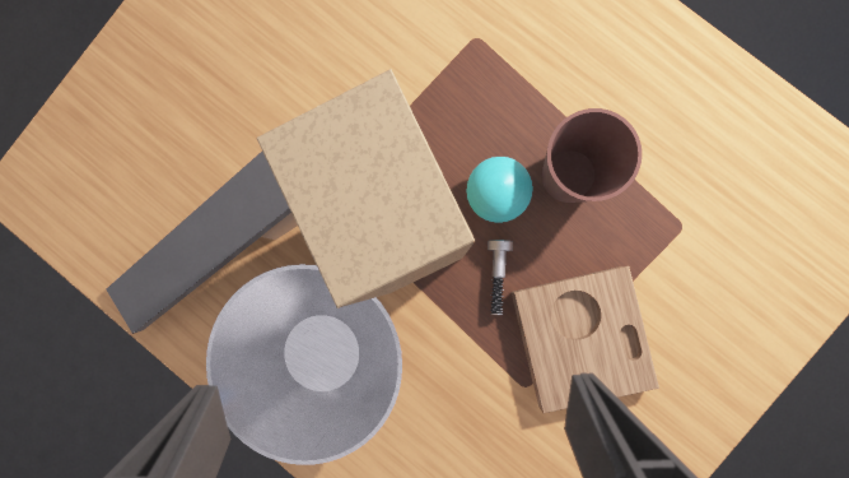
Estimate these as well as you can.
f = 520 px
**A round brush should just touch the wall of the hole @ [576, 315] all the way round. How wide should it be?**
Approx. 4.3 centimeters

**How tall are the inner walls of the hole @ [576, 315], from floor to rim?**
Approx. 1.1 centimeters

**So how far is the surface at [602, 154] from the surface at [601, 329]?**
Approx. 15.1 centimeters

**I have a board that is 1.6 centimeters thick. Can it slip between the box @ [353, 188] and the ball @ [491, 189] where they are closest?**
Yes

